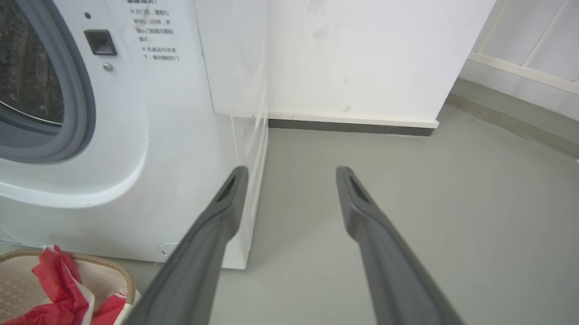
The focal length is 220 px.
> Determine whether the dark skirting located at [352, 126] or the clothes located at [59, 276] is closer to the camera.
the clothes
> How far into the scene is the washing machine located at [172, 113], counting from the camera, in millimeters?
approximately 223 mm
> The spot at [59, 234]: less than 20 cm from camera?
no
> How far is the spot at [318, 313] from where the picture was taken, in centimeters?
approximately 45.7 cm
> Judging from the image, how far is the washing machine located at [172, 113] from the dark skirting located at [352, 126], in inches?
approximately 31.5 in
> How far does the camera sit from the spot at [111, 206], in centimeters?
approximately 33.9 cm
